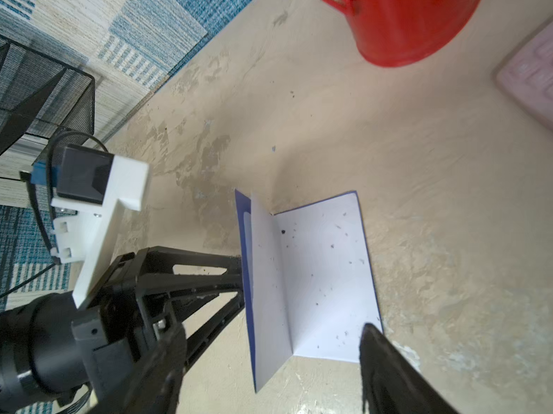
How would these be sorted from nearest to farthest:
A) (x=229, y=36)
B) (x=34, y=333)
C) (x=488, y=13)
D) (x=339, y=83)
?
(x=34, y=333) < (x=488, y=13) < (x=339, y=83) < (x=229, y=36)

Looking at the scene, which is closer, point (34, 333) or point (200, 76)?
point (34, 333)

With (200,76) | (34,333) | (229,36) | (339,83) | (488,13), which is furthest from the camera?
(200,76)

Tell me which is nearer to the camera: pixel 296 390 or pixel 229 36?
pixel 296 390

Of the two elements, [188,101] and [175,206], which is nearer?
[175,206]

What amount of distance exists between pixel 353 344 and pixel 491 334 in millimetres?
88

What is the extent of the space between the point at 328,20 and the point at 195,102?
0.234 meters

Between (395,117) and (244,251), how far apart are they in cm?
16.1

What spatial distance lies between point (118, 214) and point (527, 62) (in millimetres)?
278

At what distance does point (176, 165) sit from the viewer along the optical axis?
0.393 meters

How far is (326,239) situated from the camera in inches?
8.66

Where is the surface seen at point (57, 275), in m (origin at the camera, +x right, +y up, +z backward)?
(-0.635, -0.186, -0.677)

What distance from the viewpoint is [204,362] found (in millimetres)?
287

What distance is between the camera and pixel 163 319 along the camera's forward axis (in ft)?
0.481

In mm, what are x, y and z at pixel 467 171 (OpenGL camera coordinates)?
(133, 23, -167)

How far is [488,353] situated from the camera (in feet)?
0.488

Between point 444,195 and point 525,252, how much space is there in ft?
0.172

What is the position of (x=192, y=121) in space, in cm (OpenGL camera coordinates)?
(-13.9, 13.1, -38.6)

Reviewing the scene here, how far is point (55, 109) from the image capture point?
0.528 meters

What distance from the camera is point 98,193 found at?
5.75 inches

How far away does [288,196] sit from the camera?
252mm

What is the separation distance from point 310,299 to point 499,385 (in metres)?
0.128

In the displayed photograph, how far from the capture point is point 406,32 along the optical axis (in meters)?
0.174
